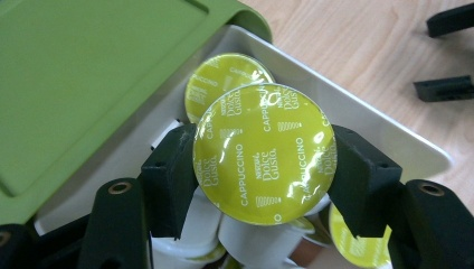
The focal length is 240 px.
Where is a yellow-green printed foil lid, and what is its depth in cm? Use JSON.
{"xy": [265, 157], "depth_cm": 7.6}
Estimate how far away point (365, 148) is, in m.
0.076
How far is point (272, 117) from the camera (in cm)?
7.9
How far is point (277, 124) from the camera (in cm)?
7.9
